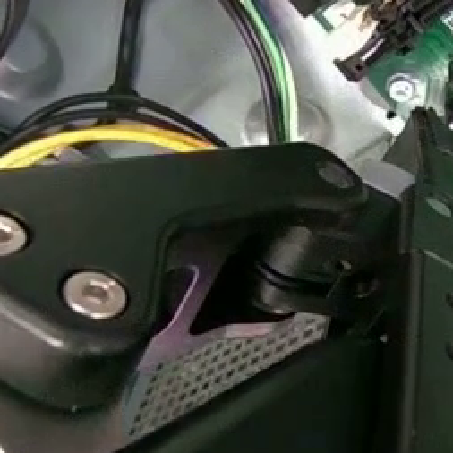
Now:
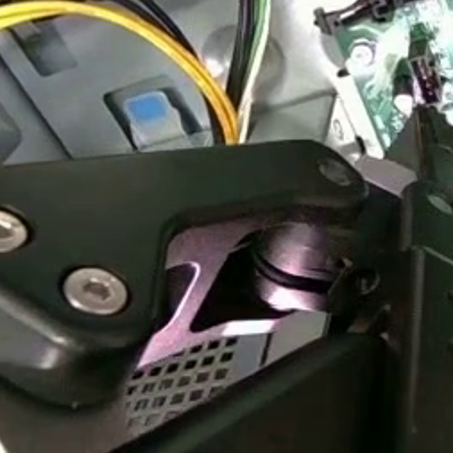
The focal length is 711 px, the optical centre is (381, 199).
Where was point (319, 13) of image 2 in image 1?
[337, 62]
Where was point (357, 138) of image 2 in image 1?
hidden
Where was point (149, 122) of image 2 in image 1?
hidden
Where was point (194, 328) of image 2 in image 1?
on the gripper
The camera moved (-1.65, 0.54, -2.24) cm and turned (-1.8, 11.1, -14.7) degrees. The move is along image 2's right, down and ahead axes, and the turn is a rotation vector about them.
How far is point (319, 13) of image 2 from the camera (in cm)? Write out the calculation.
Same point in image 1: (337, 62)
Lens distortion: small
With the camera's turn undone = (337, 62) rotated by (1.8, -11.1, 14.7) degrees = (237, 10)
Disparity in x = 237 - 319 = -82 px
Pixels from centre = 237 - 381 = -144 px
Depth = (focal length * move right - pixels from centre * move ahead) / disparity = (711 * (-1.65) - (-144) * (-2.24)) / (-82) = (-1173.15 - 322.56) / (-82) = -1495.71 / (-82) = 18.2 cm
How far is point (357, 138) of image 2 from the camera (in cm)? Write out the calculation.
Same point in image 1: hidden, so can't triangulate
Depth by eye ~ 23.4 cm
